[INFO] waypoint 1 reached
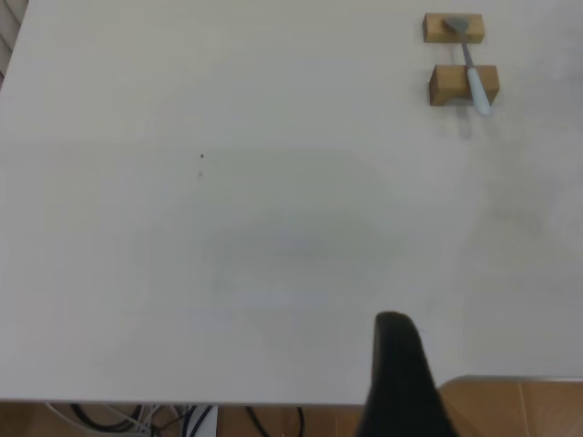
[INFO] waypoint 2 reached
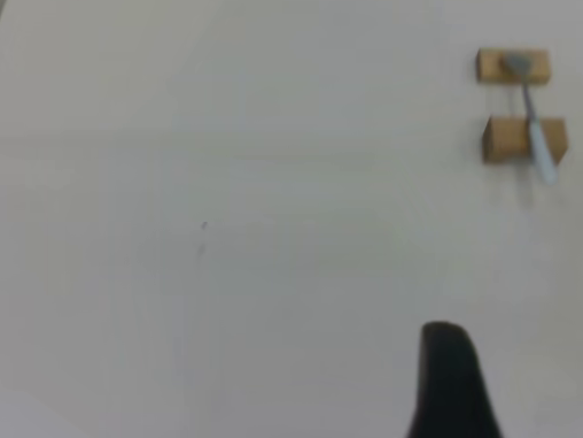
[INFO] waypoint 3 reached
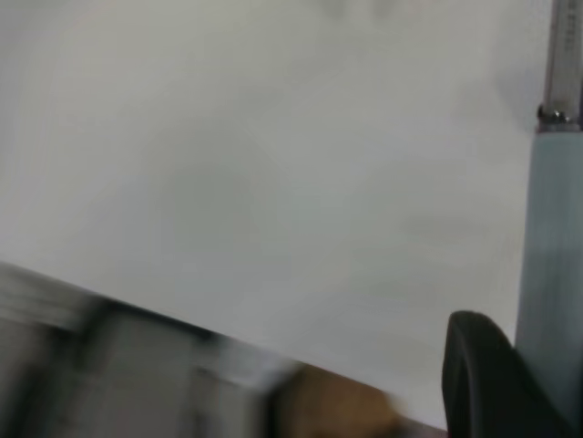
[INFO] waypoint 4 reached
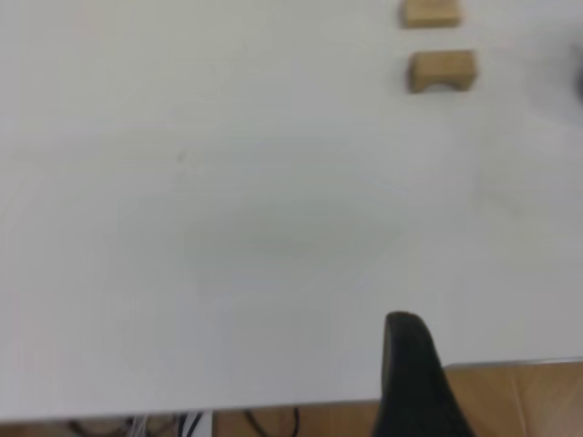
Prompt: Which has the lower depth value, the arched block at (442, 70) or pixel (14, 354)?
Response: pixel (14, 354)

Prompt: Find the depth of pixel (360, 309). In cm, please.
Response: 47

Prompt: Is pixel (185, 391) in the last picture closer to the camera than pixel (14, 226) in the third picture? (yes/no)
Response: No

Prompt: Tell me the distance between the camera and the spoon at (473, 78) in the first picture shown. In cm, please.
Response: 53

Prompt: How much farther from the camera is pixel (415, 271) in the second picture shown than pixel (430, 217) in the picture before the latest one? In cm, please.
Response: 20

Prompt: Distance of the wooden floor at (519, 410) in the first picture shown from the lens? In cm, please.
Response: 101

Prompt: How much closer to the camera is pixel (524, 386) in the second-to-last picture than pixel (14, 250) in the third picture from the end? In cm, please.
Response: 45

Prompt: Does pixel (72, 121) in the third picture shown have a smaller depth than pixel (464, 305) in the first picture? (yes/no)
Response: Yes

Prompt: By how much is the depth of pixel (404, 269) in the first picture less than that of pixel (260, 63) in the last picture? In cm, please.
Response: 8

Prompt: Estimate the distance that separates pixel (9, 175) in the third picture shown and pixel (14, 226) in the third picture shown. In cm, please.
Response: 4

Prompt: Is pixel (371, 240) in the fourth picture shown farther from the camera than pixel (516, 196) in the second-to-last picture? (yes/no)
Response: Yes

